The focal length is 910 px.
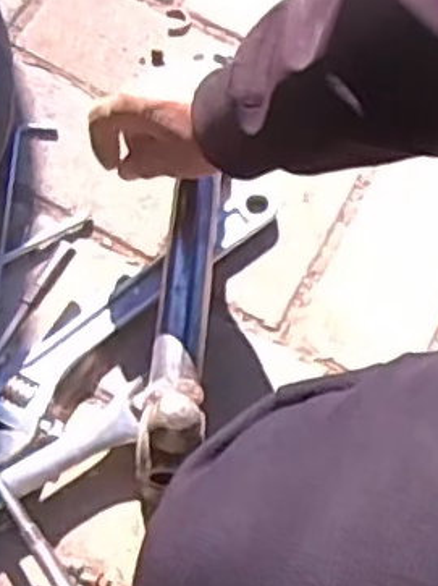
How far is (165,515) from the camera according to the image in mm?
369

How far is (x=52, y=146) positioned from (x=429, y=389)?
41.2 cm

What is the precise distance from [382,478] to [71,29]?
504 millimetres

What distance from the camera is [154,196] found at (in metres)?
0.677

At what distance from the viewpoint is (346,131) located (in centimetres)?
45.2

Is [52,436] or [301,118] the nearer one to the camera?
[301,118]

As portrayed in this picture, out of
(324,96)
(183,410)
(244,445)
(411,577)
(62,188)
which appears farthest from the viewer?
(62,188)

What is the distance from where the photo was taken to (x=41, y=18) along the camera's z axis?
0.713 meters

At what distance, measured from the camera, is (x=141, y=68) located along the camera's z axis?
707 millimetres

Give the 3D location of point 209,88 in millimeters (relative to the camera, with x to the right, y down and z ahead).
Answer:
(-5, -115, 506)

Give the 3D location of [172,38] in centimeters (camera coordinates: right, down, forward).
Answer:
(-3.7, -20.4, 71.9)

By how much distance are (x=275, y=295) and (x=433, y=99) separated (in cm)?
27.8

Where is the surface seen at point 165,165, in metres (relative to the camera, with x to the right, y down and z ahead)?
(-0.033, -0.078, 0.560)

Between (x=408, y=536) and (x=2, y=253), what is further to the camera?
(x=2, y=253)

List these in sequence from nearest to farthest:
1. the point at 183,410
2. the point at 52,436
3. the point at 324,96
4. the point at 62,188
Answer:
the point at 324,96, the point at 183,410, the point at 52,436, the point at 62,188

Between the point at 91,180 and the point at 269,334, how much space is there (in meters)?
0.174

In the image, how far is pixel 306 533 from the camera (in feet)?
1.049

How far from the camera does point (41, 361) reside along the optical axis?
0.619 meters

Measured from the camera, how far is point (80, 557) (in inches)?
23.52

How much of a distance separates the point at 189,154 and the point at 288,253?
16.6 centimetres

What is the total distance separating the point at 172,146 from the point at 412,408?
0.839 ft

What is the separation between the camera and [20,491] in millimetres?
582

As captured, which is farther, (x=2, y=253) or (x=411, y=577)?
(x=2, y=253)
